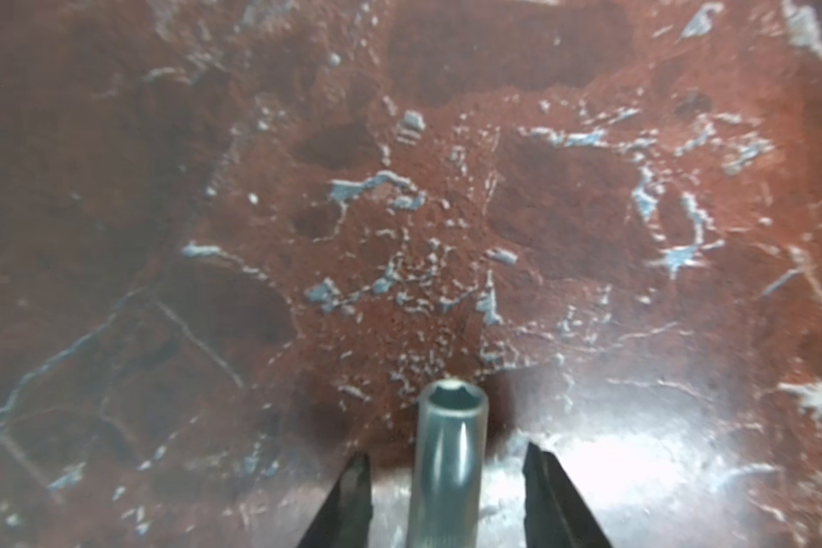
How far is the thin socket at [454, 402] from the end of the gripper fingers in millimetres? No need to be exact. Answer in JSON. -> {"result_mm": 13}
